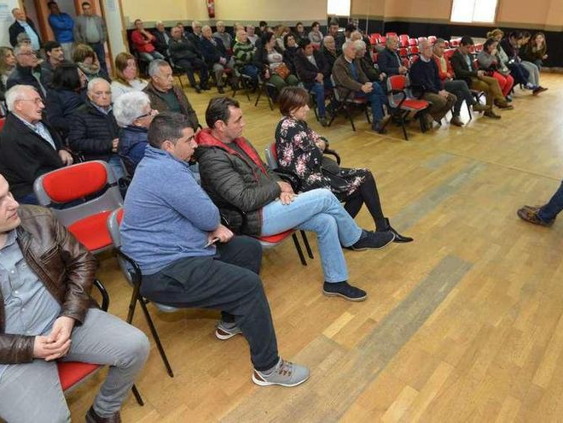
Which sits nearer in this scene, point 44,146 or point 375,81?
point 44,146

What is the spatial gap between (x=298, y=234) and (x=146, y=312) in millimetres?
1624

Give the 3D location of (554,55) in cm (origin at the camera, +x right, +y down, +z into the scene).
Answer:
(726, -414, 1087)

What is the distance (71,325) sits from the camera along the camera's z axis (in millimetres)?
1704

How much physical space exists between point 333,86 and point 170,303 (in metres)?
4.85

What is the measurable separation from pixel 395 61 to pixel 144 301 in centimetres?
597

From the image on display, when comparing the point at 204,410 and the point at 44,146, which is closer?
the point at 204,410

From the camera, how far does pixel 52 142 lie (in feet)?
10.3

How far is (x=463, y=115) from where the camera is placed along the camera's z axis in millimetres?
6984

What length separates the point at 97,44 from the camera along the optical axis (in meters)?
8.94

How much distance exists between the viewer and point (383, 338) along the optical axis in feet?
7.96

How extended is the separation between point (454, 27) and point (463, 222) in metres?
11.0

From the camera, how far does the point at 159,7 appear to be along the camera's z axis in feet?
36.7

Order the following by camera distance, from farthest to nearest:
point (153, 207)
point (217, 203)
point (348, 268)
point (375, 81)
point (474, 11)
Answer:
point (474, 11), point (375, 81), point (348, 268), point (217, 203), point (153, 207)

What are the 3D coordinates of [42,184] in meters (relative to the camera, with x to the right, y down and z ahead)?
(-1.43, -0.16, 2.51)

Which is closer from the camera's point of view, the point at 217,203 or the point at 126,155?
the point at 217,203

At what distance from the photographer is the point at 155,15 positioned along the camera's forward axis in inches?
439

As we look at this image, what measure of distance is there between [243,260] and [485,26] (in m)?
12.4

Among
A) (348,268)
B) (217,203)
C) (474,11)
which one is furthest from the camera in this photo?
(474,11)

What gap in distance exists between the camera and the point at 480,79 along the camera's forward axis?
23.2 ft

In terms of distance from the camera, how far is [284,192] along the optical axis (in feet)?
8.59

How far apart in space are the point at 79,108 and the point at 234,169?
172 centimetres

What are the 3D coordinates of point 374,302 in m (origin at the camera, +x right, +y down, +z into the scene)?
(0.61, 0.60, 2.72)
